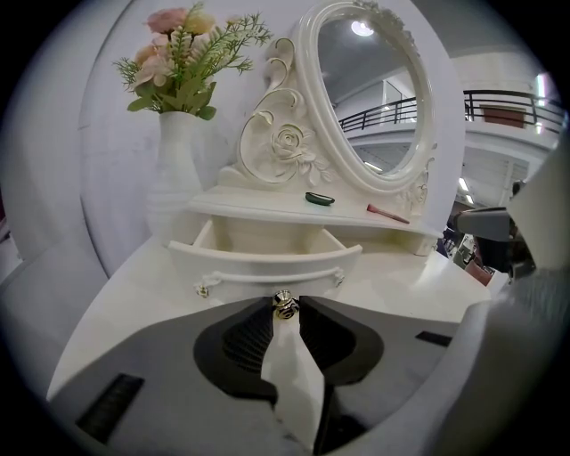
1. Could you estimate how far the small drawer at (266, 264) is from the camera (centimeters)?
roughly 9.8 centimeters
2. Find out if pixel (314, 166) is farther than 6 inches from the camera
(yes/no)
yes
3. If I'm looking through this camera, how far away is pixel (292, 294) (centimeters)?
roughly 11.3 centimeters
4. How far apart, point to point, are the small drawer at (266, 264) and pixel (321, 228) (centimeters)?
roughly 11.0 centimeters
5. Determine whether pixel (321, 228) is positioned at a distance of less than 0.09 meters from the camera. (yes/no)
no
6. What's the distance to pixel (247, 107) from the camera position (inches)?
roughly 7.5 inches
